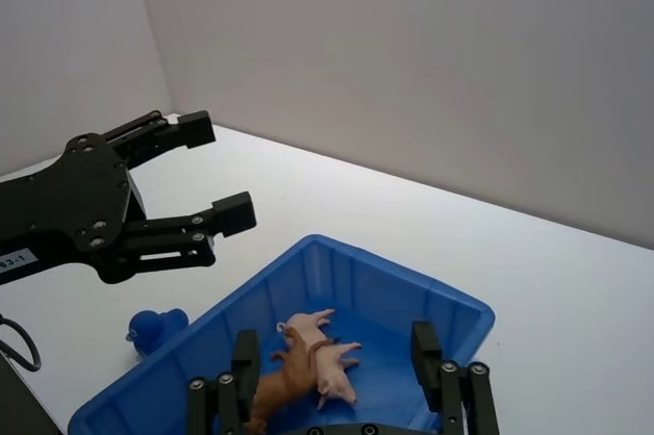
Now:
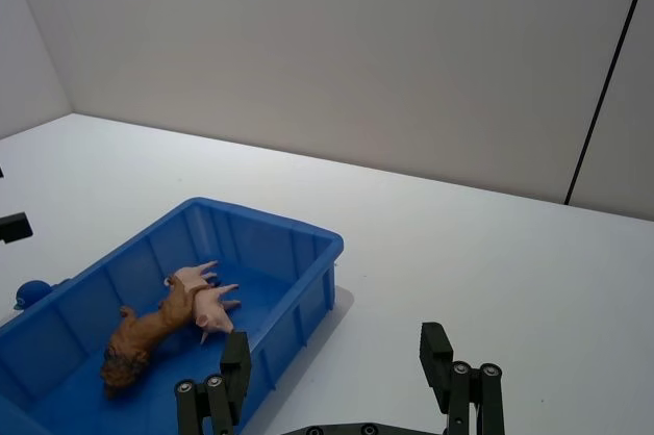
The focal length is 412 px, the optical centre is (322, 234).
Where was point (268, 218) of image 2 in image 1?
[400, 271]
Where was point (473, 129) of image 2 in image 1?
[634, 174]
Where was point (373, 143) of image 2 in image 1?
[499, 176]
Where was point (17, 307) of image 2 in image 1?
[129, 338]
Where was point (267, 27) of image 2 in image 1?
[393, 41]
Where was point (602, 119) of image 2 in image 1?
out of view
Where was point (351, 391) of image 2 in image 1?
out of view
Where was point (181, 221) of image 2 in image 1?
[298, 259]
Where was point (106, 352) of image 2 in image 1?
hidden
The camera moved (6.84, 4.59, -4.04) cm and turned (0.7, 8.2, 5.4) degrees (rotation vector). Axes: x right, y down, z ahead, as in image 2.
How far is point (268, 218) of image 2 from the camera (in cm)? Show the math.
Match in image 1: (400, 271)
Lens distortion: small
Corrected for the turn = (400, 271) rotated by (-0.7, -8.2, -5.4) degrees = (344, 271)
Shift in x = 344 - 268 = 76 px
Pixels from centre = 344 - 322 = 22 px
Depth = (focal length * move right - pixels from centre * move ahead) / shift = (412 * 6.84 - 22 * (-4.04)) / 76 = (2818.08 - (-88.88)) / 76 = 2906.96 / 76 = 38.2 cm
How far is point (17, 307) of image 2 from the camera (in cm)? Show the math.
Match in image 1: (129, 338)
Lens distortion: small
Corrected for the turn = (129, 338) rotated by (-0.7, -8.2, -5.4) degrees = (63, 374)
Shift in y = 374 - 307 = 67 px
Pixels from centre = 374 - 234 = 140 px
Depth = (focal length * move down - pixels from centre * move ahead) / shift = (412 * 4.59 - 140 * (-4.04)) / 67 = (1891.08 - (-565.6)) / 67 = 2456.68 / 67 = 36.7 cm
